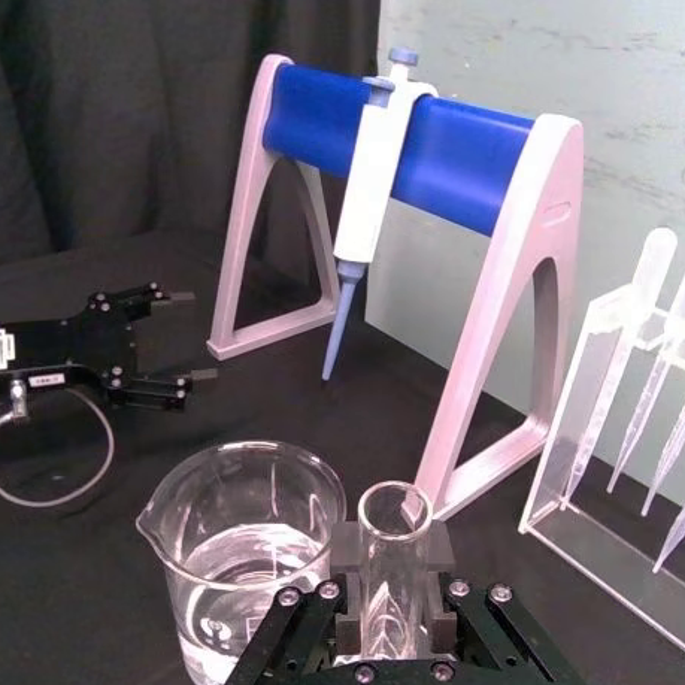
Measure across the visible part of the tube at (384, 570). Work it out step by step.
Real size ≈ 1.6 cm
Opposite edges: (361, 570), (426, 570)
Apparent size = 426 − 361 = 65 px
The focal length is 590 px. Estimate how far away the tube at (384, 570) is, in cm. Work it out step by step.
Distance = focal length × real size ÷ apparent size = 590 × 1.6 ÷ 65 = 14.5 cm
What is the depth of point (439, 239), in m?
0.928
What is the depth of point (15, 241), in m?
0.747
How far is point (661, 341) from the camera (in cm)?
31.2
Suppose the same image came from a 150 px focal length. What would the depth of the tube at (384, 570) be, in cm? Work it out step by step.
Distance = focal length × real size ÷ apparent size = 150 × 1.6 ÷ 65 = 3.7 cm
